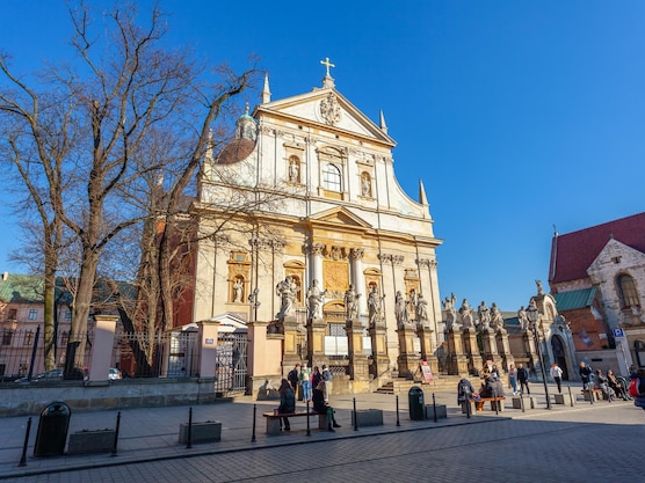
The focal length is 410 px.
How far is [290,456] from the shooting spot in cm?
718

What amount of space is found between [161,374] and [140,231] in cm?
736

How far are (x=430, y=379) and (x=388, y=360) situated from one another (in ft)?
7.23

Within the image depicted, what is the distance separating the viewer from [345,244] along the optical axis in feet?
101

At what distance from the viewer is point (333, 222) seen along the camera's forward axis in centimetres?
3020

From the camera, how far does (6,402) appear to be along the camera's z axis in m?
11.3

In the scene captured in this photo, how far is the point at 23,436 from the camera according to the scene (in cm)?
861

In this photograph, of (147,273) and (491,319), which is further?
(491,319)

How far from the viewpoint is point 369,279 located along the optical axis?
31451 millimetres

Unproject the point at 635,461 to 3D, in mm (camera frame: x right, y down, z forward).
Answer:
(4871, 3436, 6410)

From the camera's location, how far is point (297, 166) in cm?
3210

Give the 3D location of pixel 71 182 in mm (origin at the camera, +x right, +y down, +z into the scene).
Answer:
(-9624, -2267, 15489)

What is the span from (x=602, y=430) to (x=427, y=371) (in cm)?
948

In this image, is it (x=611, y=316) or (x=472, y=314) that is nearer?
(x=472, y=314)

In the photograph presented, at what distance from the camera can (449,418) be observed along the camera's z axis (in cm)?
1128

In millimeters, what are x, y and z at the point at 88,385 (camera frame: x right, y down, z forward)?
(-7123, 4380, 12323)

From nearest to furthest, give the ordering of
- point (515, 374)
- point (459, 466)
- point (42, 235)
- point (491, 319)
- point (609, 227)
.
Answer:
point (459, 466)
point (515, 374)
point (42, 235)
point (491, 319)
point (609, 227)

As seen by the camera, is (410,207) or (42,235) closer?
(42,235)

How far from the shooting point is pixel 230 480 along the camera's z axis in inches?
226

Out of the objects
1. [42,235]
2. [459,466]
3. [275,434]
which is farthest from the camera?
[42,235]

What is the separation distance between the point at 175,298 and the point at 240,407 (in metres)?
14.4

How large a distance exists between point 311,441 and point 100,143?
13338 mm

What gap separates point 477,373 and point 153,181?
19515mm
